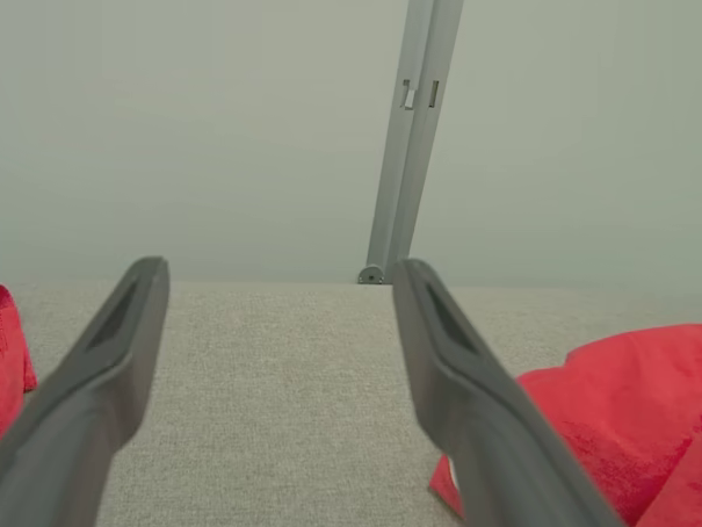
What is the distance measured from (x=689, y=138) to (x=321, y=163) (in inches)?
20.71

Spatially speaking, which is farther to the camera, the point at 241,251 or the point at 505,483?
the point at 241,251

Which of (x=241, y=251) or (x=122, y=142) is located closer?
(x=122, y=142)

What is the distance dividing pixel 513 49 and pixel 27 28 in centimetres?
59.4

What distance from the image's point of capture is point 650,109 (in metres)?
0.829

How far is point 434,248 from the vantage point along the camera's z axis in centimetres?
85.8

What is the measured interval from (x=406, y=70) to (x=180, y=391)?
0.529 meters

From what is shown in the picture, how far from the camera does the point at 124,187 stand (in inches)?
27.57

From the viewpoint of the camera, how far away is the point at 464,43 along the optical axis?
73.2 cm

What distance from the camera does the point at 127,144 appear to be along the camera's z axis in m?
0.676

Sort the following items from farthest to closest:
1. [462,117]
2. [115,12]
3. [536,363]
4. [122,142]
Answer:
[462,117] > [122,142] > [115,12] > [536,363]

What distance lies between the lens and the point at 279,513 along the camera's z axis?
0.276m

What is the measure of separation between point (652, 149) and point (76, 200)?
0.798m

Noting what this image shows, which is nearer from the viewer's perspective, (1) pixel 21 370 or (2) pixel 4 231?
(1) pixel 21 370

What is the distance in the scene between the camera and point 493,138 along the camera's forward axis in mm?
799

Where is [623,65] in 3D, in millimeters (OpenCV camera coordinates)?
(354, -261, 790)

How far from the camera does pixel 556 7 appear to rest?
735 millimetres

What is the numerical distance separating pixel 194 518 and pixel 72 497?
22.5 centimetres

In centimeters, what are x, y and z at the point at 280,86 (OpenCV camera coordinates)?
(-8.7, -22.0, 68.9)

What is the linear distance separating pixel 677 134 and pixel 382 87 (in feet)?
1.432

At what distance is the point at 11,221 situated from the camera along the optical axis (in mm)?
685

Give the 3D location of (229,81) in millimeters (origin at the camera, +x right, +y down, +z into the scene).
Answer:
(-147, -223, 671)

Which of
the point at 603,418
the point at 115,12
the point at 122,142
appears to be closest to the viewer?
the point at 603,418
